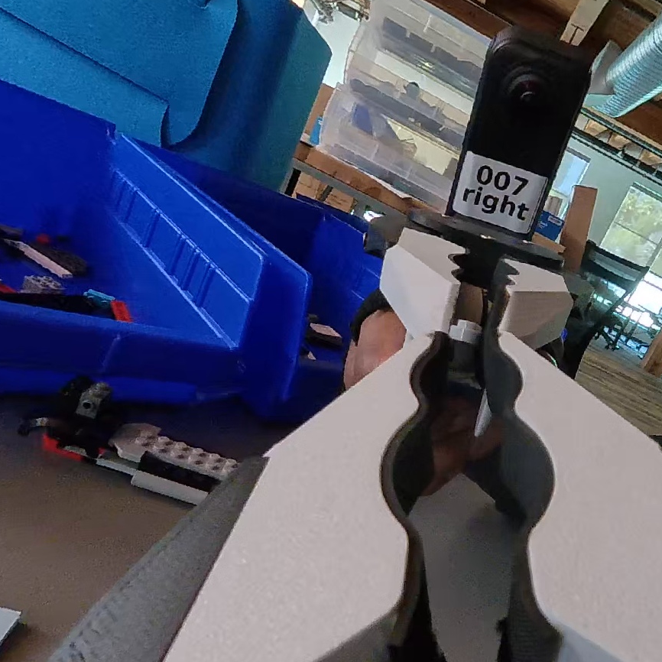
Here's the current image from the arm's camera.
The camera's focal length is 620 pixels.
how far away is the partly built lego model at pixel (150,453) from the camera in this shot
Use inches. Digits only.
12.0
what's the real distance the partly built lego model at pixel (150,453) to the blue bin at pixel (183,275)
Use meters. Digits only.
0.152
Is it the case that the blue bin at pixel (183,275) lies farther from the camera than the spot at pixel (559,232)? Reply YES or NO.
NO
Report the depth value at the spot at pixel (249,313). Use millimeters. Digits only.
364
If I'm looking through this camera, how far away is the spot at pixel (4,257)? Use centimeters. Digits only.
49.8
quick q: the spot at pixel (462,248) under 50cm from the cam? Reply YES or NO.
YES
